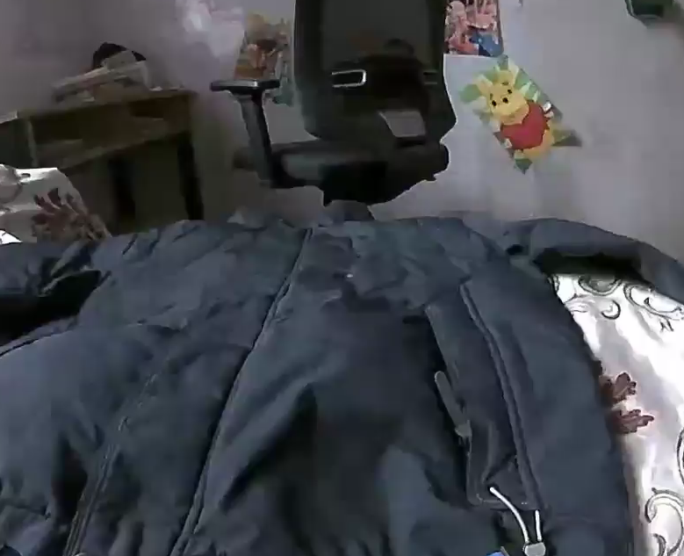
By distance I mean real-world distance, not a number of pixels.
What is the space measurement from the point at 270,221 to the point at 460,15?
5.003 ft

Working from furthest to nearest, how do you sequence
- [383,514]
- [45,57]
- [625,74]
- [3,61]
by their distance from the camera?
[625,74] → [45,57] → [3,61] → [383,514]

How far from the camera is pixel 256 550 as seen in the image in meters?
0.222

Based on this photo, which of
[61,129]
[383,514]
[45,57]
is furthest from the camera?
[45,57]

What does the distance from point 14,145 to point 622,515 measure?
1.142 m

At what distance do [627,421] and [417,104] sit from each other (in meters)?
1.066

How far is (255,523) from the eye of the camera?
231mm

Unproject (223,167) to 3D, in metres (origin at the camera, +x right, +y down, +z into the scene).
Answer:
(-0.452, -0.449, 2.081)

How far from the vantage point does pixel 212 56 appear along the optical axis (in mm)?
1923

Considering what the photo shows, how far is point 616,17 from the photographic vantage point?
5.731 feet

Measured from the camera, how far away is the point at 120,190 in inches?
82.15

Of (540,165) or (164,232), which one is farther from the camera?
(540,165)

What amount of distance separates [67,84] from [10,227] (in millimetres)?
1172

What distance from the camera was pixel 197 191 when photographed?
2.105m

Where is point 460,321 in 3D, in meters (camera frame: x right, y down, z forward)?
(0.089, 0.030, 0.399)

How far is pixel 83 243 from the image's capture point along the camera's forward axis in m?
0.692

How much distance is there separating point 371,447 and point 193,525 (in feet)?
0.332

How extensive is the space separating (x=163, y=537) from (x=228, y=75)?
78.00 inches

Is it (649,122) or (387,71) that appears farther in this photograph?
(649,122)

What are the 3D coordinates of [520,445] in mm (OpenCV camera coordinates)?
(104, 90, 285)

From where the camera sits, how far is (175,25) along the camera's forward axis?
1879 millimetres

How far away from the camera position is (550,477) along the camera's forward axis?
26.0 cm

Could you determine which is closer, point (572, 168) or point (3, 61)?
point (3, 61)
